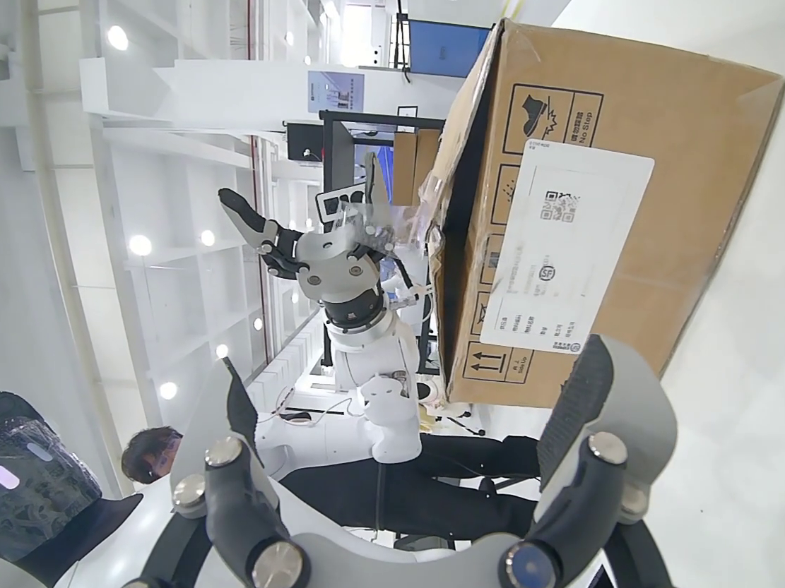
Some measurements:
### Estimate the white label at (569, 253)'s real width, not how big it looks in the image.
7.9cm.

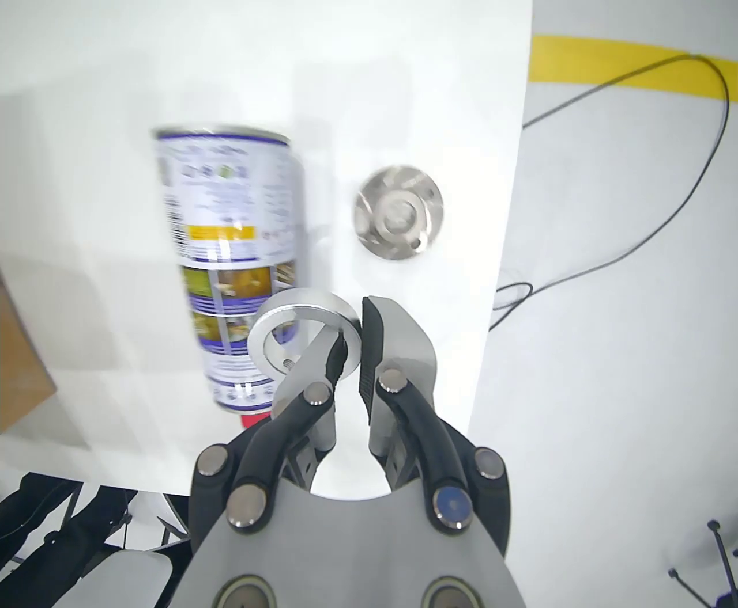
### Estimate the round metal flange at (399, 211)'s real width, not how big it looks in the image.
5.6cm.

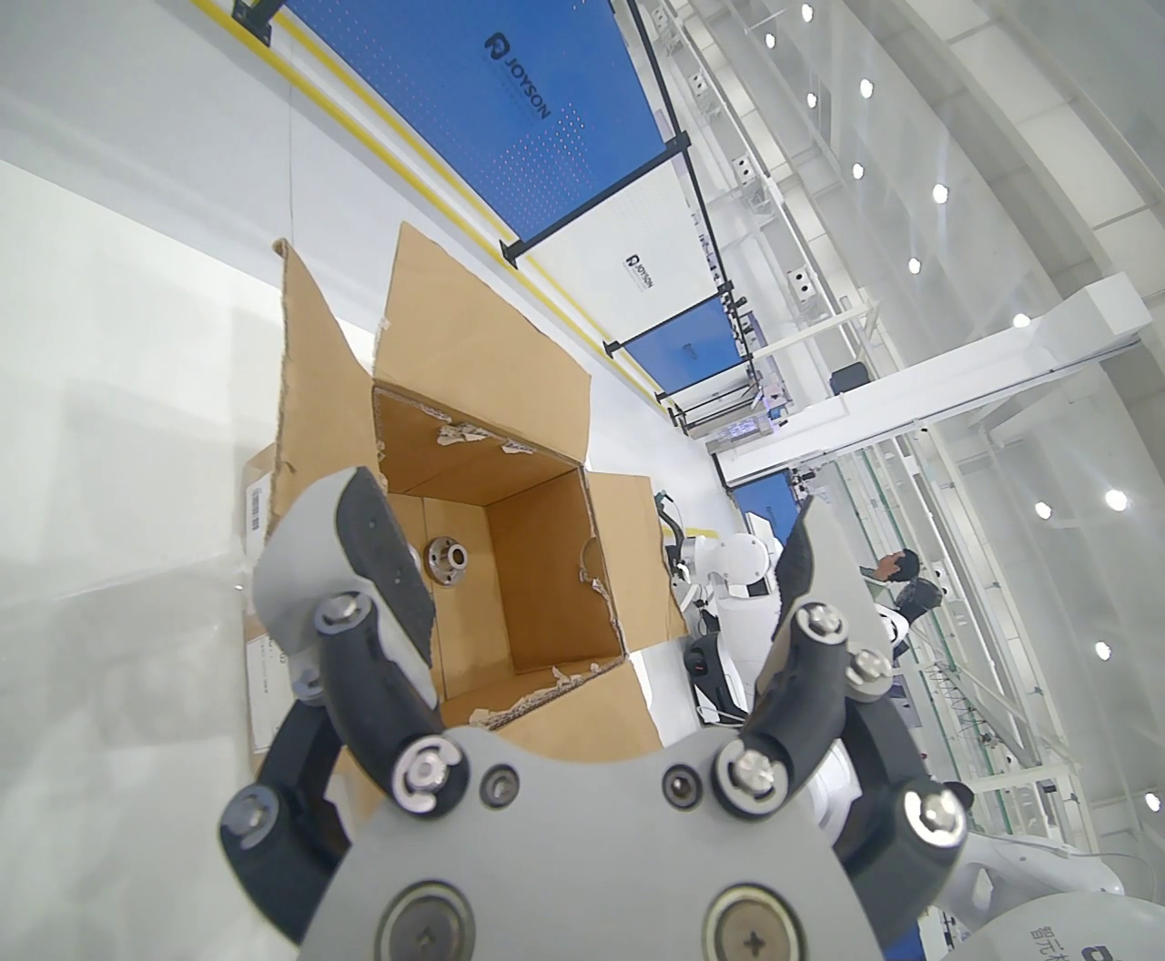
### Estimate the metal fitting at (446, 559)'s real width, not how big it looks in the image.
5.3cm.

